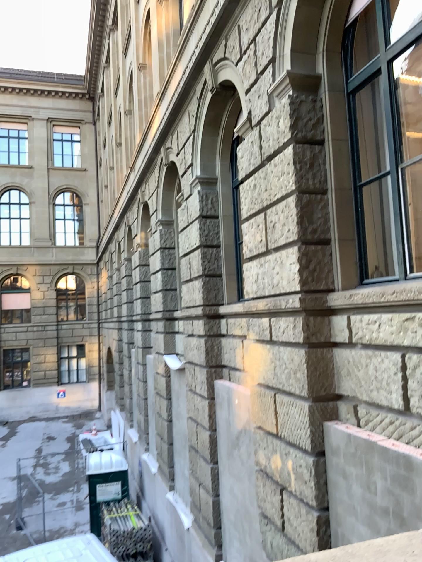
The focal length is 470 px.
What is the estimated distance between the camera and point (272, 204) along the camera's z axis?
4895 millimetres

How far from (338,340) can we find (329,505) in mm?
1523

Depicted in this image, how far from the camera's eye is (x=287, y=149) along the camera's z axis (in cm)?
478

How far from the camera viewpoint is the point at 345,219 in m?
4.68

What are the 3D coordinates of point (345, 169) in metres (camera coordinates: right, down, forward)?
(1.36, -1.07, 4.73)

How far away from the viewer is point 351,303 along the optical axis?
4.25 meters

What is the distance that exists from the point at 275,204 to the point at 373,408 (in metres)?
2.20

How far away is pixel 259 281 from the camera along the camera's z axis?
4980mm

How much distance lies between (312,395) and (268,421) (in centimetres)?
65

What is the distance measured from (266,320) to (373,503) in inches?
76.5

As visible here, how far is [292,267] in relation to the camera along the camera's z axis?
4781 millimetres

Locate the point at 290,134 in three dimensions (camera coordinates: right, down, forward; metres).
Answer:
(0.81, -1.43, 4.76)

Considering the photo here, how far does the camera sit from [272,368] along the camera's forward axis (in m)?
4.92

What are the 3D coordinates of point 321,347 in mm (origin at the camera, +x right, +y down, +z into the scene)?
(1073, 698, 4539)

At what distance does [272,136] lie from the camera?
4934 millimetres

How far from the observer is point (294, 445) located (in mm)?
4746
